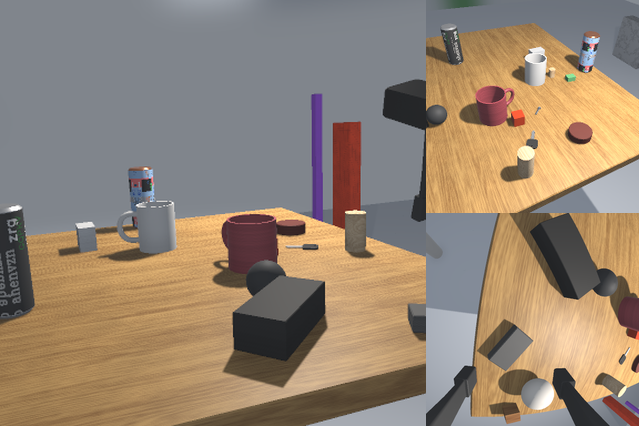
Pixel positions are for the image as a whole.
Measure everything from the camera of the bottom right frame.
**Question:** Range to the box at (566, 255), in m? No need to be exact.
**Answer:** 0.19

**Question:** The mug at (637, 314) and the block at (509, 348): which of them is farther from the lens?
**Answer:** mug

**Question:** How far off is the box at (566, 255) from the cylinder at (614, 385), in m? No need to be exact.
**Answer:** 0.33

